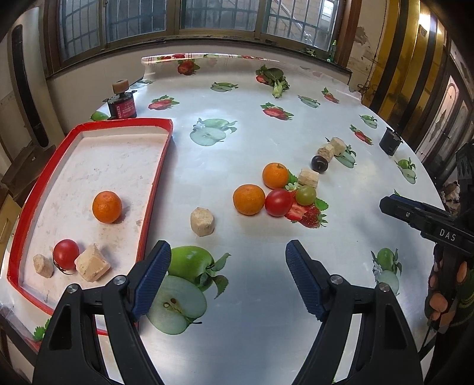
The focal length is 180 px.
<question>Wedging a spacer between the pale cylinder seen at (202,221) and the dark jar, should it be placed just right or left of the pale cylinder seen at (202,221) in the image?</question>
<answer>left</answer>
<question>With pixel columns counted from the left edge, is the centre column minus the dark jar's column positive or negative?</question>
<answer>positive</answer>
